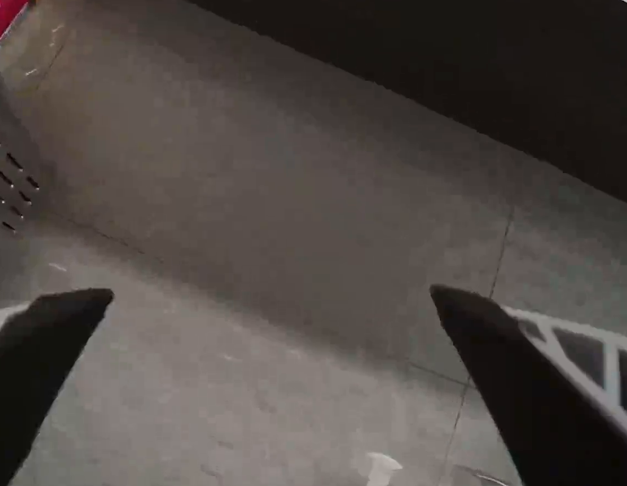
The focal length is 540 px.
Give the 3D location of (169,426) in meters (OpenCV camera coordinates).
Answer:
(-0.150, 0.197, 0.573)

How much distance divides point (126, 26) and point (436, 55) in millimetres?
378

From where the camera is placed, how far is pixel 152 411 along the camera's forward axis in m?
0.57

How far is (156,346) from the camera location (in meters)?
0.58

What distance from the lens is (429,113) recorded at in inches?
27.30

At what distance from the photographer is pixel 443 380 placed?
2.149ft

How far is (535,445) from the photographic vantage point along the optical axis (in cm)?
8.9

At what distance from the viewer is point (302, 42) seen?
2.070 feet

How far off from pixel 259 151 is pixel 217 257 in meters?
0.14

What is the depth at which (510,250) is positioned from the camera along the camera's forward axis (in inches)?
27.60

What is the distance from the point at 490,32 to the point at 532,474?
51.5cm

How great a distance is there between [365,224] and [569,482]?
581 mm

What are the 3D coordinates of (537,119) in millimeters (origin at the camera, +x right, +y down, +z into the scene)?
(273, -144, 633)

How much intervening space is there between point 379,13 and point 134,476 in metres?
0.55

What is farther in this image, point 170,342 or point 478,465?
point 478,465

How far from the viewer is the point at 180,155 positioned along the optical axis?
0.61 m

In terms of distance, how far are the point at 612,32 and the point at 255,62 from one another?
1.299ft

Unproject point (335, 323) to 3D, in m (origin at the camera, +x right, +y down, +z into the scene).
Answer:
(0.026, 0.094, 0.633)

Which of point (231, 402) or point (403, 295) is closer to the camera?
point (231, 402)

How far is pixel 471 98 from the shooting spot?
63.6cm

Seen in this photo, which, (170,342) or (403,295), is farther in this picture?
(403,295)
